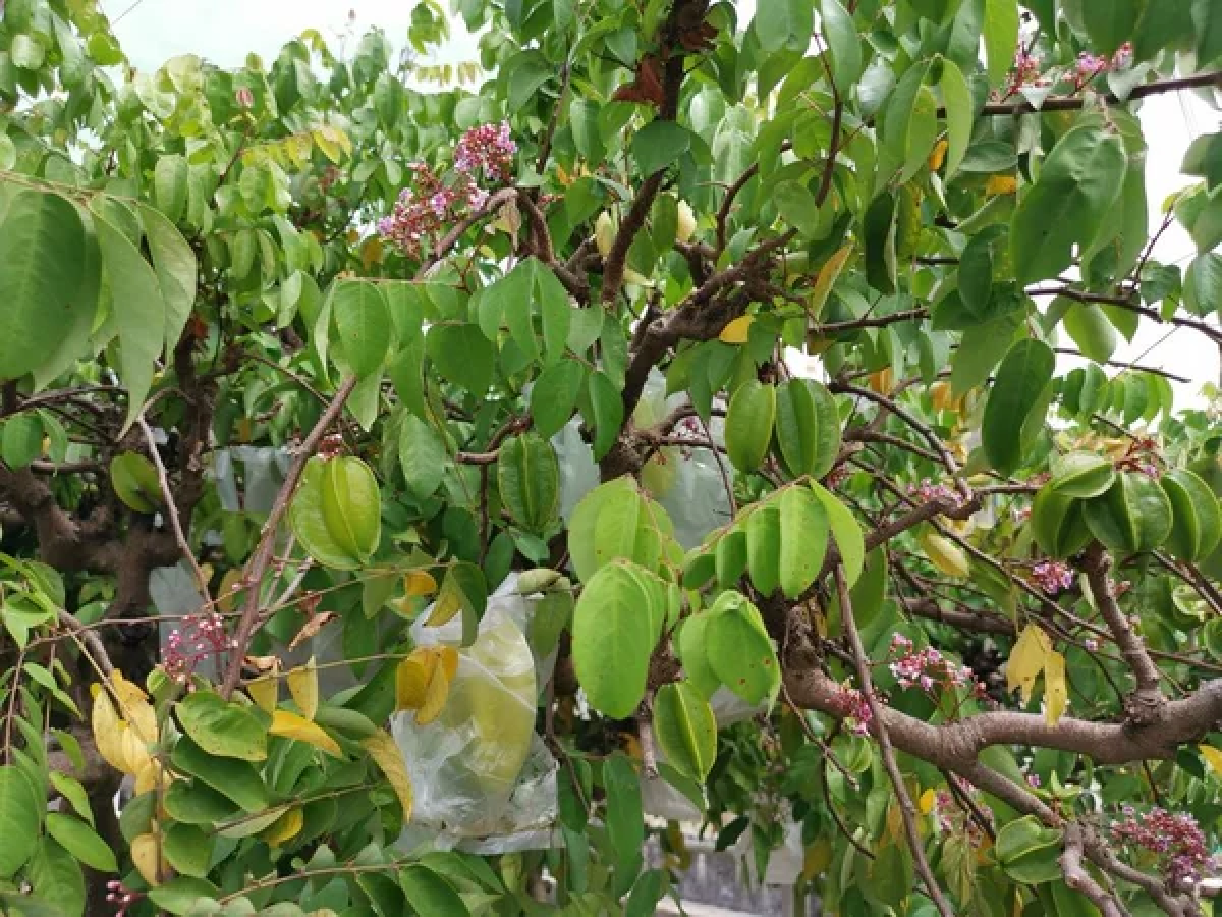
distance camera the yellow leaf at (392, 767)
Maybe 1.15 m.
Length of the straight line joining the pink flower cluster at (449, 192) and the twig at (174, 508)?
The distance is about 0.32 m.
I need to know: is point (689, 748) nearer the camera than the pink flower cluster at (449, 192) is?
yes
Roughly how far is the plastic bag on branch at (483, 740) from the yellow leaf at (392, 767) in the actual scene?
Straight line: 0.22 m.
